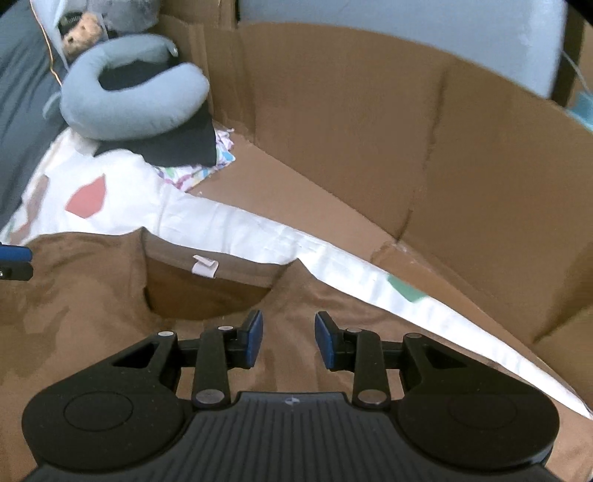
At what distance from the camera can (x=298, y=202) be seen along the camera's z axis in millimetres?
362

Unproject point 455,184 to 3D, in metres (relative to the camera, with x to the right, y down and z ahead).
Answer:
(0.144, -0.057, 0.220)

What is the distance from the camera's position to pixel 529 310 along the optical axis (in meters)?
0.200

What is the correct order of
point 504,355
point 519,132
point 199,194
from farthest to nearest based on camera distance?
point 199,194 > point 504,355 > point 519,132

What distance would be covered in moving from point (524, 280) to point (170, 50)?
25.26 inches

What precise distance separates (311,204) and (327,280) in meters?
0.138

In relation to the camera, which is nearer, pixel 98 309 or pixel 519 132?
pixel 519 132

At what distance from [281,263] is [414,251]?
0.503ft

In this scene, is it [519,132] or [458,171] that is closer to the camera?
[519,132]

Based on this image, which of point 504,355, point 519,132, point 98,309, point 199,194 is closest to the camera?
point 519,132

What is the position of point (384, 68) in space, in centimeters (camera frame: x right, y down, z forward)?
(7.9, -16.4, 20.8)

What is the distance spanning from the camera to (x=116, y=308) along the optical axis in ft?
0.740

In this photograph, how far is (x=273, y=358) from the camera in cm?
20.2

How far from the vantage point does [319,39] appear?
0.772ft

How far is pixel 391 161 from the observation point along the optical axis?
0.267 metres

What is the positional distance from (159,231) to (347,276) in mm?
213

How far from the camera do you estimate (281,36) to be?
0.871 feet

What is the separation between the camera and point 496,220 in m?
0.200

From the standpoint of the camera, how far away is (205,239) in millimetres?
284

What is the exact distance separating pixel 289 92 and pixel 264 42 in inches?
3.20

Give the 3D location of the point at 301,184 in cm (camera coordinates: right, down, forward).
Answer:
(0.3, -8.8, 38.5)

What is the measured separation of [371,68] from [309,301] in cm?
22.6
